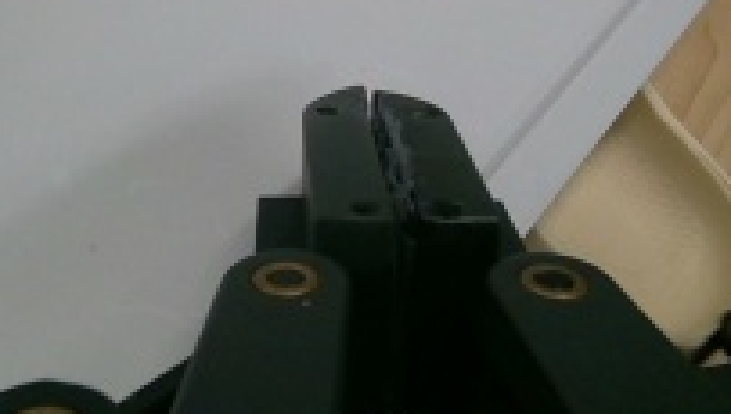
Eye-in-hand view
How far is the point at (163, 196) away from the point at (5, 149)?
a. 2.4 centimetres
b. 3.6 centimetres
a
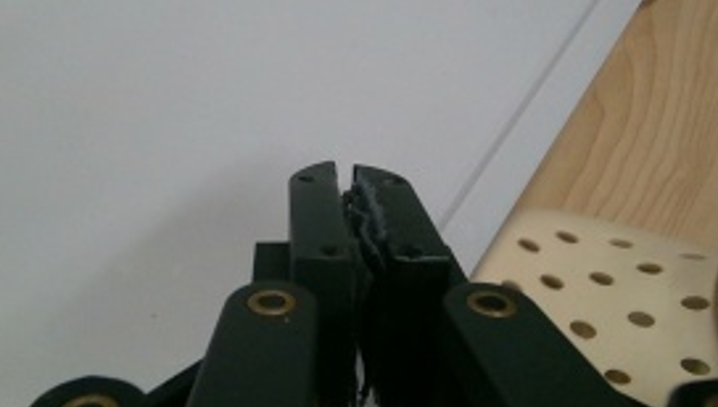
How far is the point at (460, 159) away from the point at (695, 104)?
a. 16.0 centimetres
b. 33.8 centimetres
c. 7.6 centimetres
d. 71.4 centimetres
b
